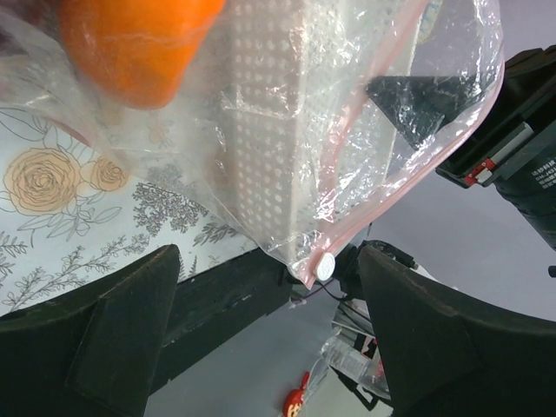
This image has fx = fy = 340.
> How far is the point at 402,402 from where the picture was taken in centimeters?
9.9 centimetres
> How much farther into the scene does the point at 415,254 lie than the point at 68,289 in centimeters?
54.4 centimetres
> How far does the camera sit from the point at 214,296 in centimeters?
38.2 centimetres
